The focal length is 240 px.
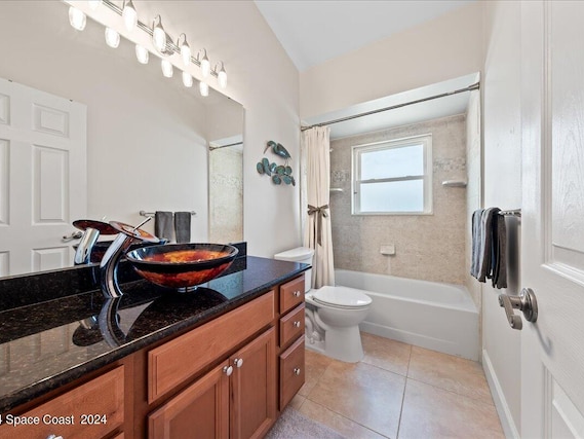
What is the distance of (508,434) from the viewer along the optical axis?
117cm

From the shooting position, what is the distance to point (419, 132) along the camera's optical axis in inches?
103

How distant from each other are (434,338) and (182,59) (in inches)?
107

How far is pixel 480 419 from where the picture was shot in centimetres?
131

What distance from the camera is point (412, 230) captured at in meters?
2.66

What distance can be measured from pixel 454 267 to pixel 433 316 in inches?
30.9

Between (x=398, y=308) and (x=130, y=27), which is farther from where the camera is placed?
(x=398, y=308)

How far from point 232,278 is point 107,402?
65cm

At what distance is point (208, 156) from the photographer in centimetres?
150

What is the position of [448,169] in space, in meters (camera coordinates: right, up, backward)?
(1.63, 0.52, -2.48)

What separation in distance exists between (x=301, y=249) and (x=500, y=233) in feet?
5.14

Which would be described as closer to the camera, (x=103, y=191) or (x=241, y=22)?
(x=103, y=191)

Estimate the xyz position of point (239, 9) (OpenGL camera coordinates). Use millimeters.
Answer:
(-404, 1621, -1843)

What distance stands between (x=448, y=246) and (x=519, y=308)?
7.19 feet

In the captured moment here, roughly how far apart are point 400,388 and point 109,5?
2.66 m

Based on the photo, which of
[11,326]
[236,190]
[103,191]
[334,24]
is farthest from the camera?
[334,24]

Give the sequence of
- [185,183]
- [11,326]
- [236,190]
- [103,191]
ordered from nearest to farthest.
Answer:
[11,326], [103,191], [185,183], [236,190]

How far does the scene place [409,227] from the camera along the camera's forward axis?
2.68 m

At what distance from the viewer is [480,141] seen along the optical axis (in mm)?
1722

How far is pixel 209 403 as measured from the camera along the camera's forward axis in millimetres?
809

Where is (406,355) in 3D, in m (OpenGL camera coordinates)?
(0.93, -1.09, -1.91)

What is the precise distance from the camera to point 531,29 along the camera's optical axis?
595 millimetres

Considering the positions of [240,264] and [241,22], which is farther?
[241,22]
